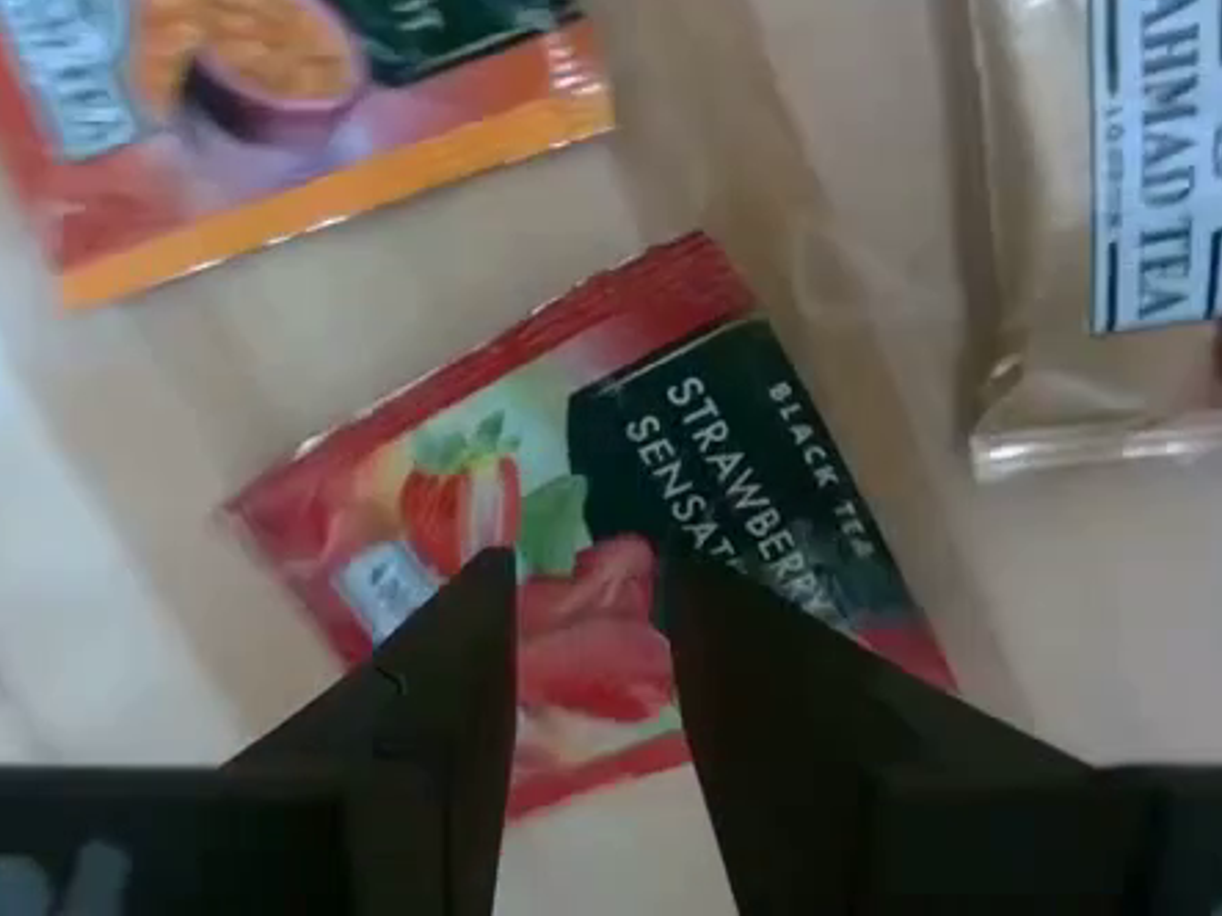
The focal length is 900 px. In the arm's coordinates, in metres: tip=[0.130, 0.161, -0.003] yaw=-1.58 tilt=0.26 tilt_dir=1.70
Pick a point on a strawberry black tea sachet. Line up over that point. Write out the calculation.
Strawberry black tea sachet: pixel (619, 437)
Spot straight below the gripper: (592, 577)
Error right in the picture ≈ 0.002 m
Error up in the picture ≈ 0.018 m
Picture right, in the arm's axes = (cos(yaw), sin(yaw)) = (cos(-1.58), sin(-1.58)) = (-0.009, -1.000)
Picture up, in the arm's axes = (-sin(yaw), cos(yaw)) = (1.000, -0.009)
Move = error right · picture right + error up · picture up = 0.002 · (-0.009, -1.000) + 0.018 · (1.000, -0.009) = (0.018, -0.002) m
New position = tip + move = (0.130, 0.161) + (0.018, -0.002) = (0.148, 0.159) m
Length of the move = √(0.018² + (-0.002)²) = 0.018 m
Lined up already (within 0.02 m)? 0.018 < 0.02, so yes
